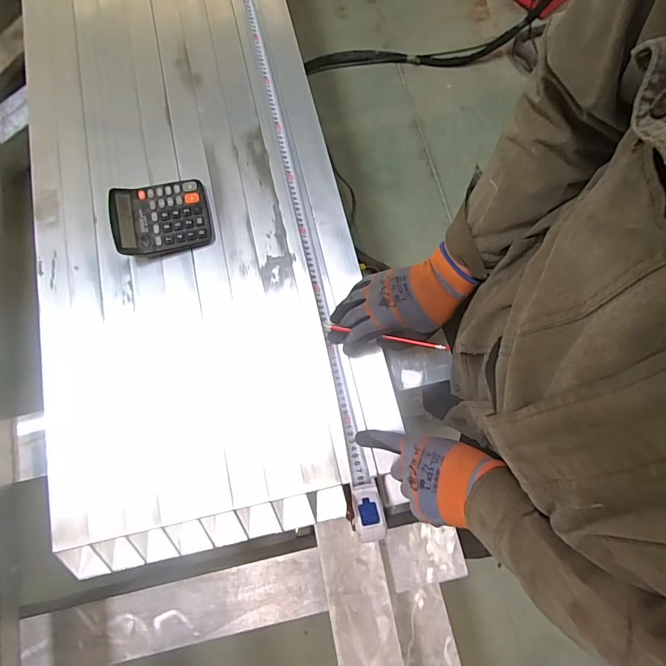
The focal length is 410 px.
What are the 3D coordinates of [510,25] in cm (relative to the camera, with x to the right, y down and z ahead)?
(70.1, -122.1, 160.6)

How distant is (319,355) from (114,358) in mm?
330

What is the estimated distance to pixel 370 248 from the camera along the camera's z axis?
143.9cm

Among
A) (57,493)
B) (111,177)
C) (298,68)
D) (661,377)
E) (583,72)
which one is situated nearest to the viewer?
(661,377)

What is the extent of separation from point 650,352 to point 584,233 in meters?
0.082

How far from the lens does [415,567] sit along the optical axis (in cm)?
71.8

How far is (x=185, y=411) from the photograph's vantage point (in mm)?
630

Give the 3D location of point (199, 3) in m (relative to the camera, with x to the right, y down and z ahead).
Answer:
(-0.247, -0.610, 0.731)

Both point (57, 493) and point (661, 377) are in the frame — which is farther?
point (57, 493)

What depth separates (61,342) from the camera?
0.628 metres

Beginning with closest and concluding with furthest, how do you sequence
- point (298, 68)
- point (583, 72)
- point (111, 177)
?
point (583, 72)
point (111, 177)
point (298, 68)

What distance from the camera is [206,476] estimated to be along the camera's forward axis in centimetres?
58.7

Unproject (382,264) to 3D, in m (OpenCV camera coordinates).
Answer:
(0.171, -0.239, 1.421)

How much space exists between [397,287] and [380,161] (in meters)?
1.163

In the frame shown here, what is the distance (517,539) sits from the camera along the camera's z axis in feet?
1.273

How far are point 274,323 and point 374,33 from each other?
1.572m

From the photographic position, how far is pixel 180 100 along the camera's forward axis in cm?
70.4

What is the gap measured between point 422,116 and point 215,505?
1570 millimetres

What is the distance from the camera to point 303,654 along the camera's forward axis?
1.239 meters

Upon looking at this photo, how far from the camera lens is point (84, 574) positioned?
576 mm

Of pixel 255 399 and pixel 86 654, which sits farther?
pixel 86 654

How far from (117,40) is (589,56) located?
77.6cm

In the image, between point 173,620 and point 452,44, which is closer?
point 173,620
